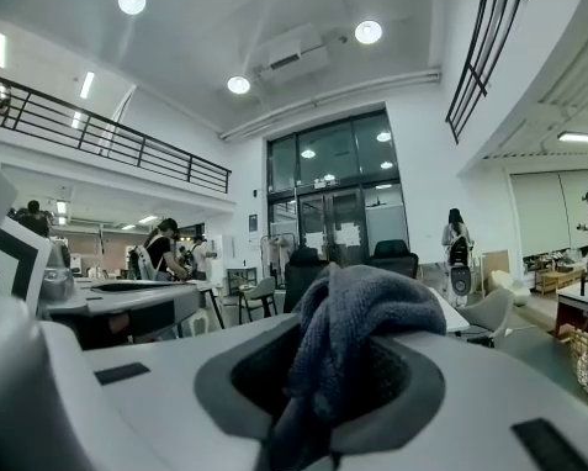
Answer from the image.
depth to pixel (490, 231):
8.0 ft
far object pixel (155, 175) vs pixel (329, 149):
pixel (329, 149)
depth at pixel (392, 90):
11.1 ft
